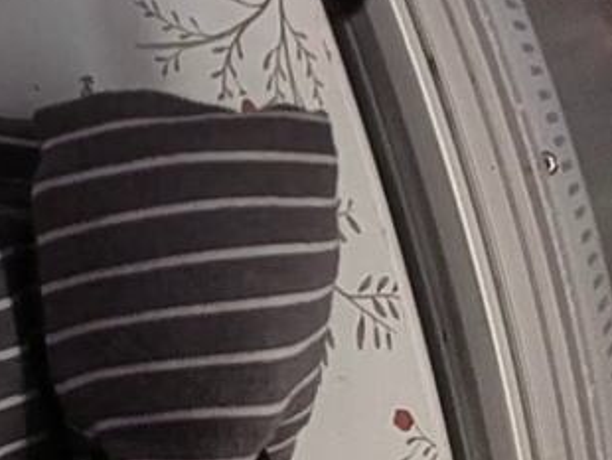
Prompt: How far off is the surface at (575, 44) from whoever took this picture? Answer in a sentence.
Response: I'd say 14.1 inches.

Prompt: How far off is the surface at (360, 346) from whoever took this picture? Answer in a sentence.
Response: I'd say 6.5 inches.

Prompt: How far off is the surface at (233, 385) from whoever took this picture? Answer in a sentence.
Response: I'd say 3.2 inches.

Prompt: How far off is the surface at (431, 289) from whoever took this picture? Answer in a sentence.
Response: I'd say 8.9 inches.

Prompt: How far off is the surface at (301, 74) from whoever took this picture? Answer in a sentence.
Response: I'd say 6.7 inches.

